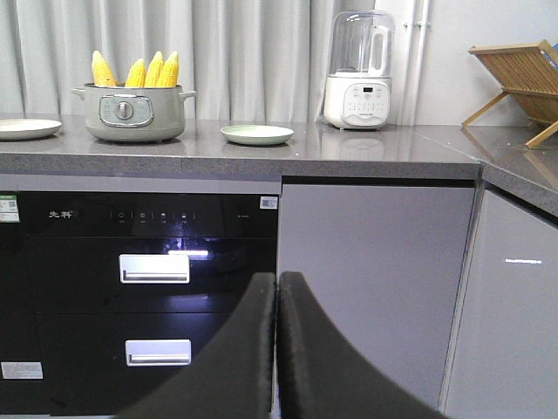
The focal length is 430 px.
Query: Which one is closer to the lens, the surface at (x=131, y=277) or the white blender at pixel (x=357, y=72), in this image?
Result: The surface at (x=131, y=277) is nearer the lens.
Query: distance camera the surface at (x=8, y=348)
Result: Its depth is about 1.082 m.
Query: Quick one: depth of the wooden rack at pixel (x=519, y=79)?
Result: Close to 1.352 m.
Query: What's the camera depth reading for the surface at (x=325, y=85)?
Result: The camera is 1.526 m from the surface at (x=325, y=85).
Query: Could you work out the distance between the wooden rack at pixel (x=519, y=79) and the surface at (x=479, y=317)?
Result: 0.775 m
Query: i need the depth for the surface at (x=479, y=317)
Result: 1.017 m from the camera.
